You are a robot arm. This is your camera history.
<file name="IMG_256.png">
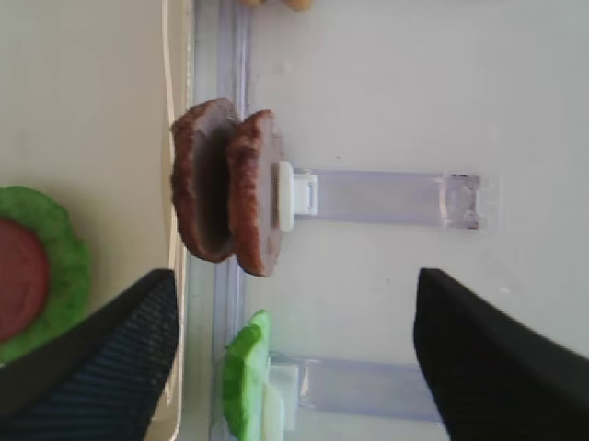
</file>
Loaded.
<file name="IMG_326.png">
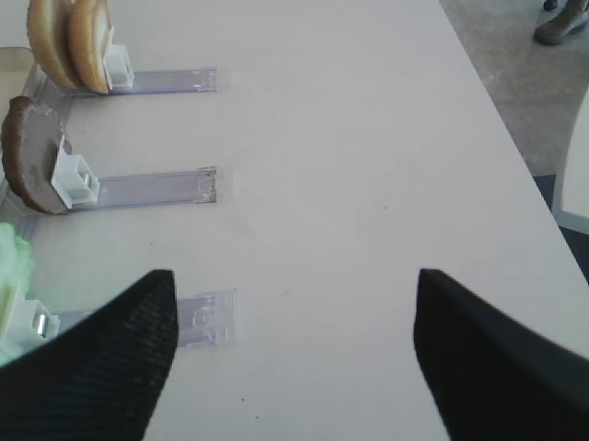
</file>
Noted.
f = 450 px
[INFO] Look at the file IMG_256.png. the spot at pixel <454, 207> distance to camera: 29cm
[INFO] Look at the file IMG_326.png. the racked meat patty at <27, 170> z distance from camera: 32cm
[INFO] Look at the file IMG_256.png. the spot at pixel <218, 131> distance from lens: 24cm
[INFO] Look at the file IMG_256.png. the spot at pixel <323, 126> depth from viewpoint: 29cm
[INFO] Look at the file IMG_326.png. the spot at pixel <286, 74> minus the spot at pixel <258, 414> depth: 21cm
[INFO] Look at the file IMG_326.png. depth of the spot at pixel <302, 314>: 33cm
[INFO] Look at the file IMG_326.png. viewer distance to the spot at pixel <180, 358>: 31cm
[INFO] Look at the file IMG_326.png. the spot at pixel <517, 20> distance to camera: 226cm
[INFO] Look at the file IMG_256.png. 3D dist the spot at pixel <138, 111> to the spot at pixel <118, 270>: 11cm
